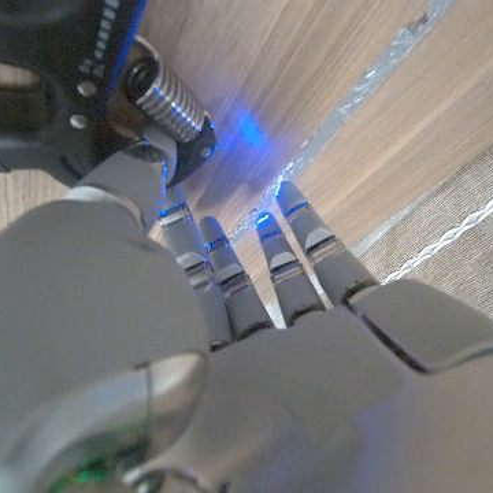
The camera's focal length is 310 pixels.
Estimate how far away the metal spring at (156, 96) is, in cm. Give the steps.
Actual size ≈ 1.5 cm
Endpoints: (142, 109), (177, 77)
Size in the image = sqrt((177 - 142)^2 + (109 - 77)^2) = 47 px
Depth = focal length * actual size / size in the image = 310 * 1.5 / 47 = 9.9 cm
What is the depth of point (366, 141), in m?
0.179
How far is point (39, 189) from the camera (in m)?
0.119
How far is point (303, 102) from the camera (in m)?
0.132
